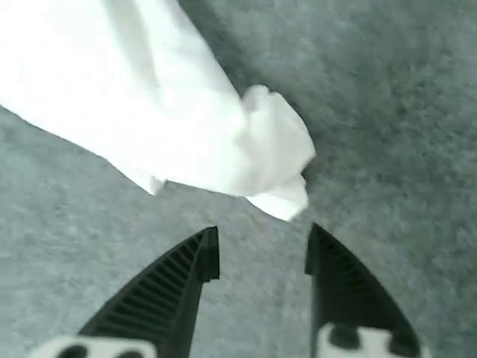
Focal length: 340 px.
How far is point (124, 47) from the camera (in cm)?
15.3
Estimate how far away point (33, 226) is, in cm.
21.9
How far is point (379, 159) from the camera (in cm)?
19.7
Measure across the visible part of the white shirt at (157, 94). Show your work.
Real size ≈ 8.6 cm
Opposite edges: (115, 167), (196, 28)
Size in pixels = √((196 - 115)² + (167 - 28)²) = 161 px
